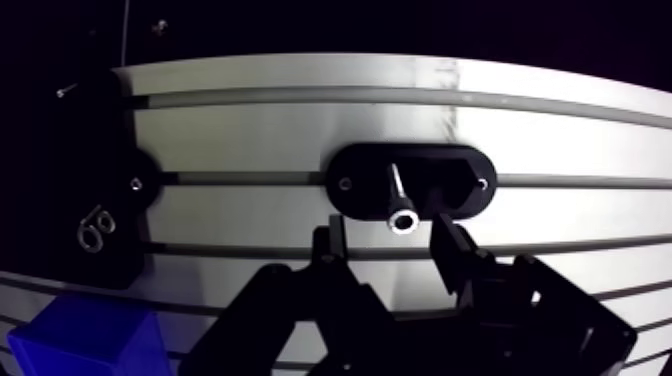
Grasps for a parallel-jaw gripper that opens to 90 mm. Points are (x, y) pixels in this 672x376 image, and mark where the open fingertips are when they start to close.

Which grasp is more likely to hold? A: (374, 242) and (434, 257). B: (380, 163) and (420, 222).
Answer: B

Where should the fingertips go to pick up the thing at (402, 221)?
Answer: [[366, 184], [429, 204]]

